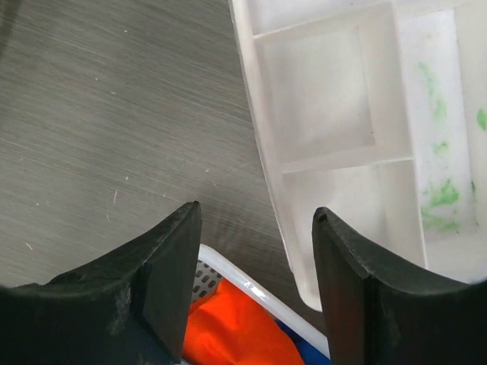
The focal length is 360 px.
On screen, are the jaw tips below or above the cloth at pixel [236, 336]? above
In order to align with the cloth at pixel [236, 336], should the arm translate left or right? left
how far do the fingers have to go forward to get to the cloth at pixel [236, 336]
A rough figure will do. 1 cm
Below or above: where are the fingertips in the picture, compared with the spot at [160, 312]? above
